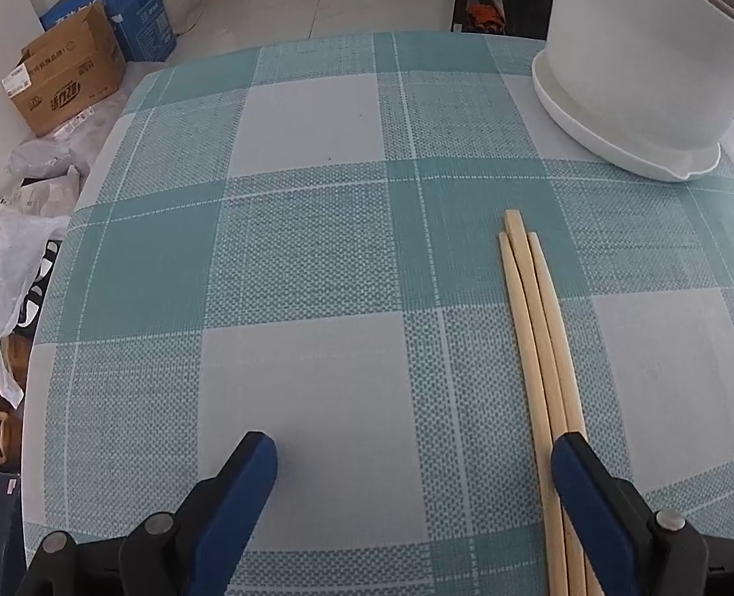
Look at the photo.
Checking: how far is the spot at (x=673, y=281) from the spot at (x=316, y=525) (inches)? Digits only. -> 6.4
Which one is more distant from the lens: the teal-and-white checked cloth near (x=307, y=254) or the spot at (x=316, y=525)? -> teal-and-white checked cloth near (x=307, y=254)
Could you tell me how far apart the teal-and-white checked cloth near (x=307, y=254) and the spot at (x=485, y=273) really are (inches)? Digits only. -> 2.5
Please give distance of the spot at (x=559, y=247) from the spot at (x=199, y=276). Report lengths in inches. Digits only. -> 5.4
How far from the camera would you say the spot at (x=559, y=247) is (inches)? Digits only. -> 5.6
